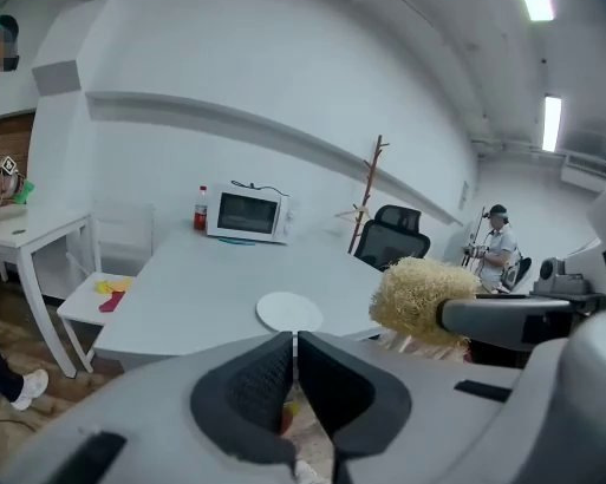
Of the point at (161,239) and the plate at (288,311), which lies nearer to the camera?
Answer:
the plate at (288,311)
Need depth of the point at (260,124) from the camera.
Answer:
1.093 m
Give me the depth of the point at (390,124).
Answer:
1.472 m
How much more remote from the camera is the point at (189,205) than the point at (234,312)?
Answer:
0.707 m
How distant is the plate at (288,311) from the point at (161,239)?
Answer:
1.129 m
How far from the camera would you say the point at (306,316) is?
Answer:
0.390 m
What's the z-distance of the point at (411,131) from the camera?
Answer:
1.632 m
